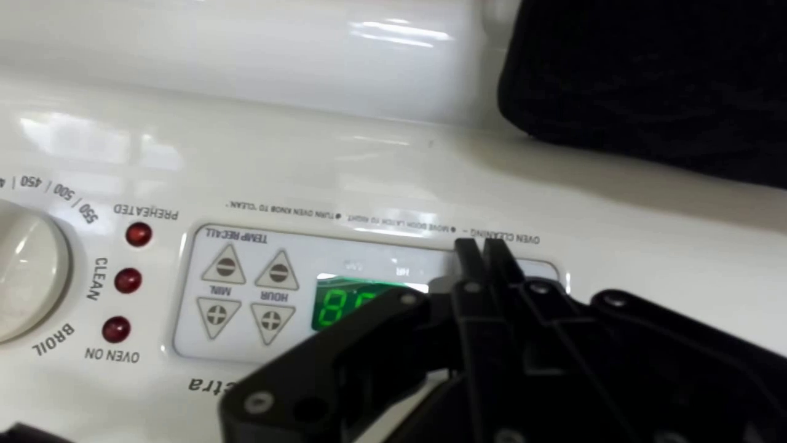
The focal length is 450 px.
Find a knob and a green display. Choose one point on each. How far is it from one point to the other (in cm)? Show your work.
Knob: at (27, 271), depth ≈ 15.6 cm
Green display: at (350, 293), depth ≈ 17.4 cm
Offset in the image plane ≈ 11.0 cm
Depth offset = 17.4 − 15.6 = 1.8 cm
Straight-line distance = √(offset in the image plane² + depth offset²) = √(11.0² + 1.8²) = 11.1 cm
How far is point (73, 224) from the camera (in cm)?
16.9
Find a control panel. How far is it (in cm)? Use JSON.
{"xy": [243, 344], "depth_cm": 16.7}
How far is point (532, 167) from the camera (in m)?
0.190
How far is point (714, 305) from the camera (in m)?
0.184
